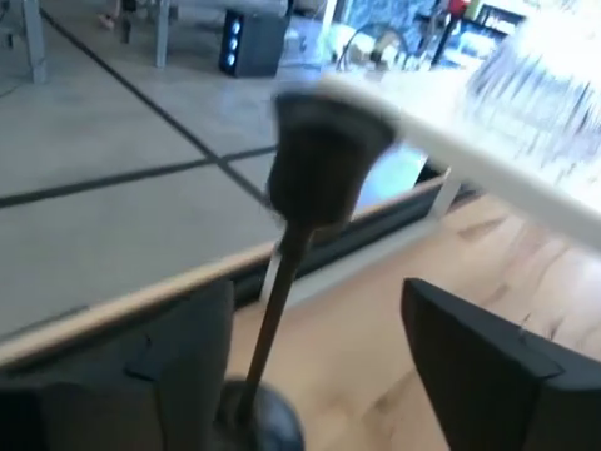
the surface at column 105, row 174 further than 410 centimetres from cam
no

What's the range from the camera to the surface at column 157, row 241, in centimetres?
158.6 centimetres

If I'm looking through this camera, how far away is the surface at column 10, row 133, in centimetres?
195.0 centimetres

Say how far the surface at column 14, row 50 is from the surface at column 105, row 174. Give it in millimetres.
1618 millimetres

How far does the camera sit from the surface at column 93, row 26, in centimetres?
362.8 centimetres

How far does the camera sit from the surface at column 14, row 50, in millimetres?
2660 millimetres

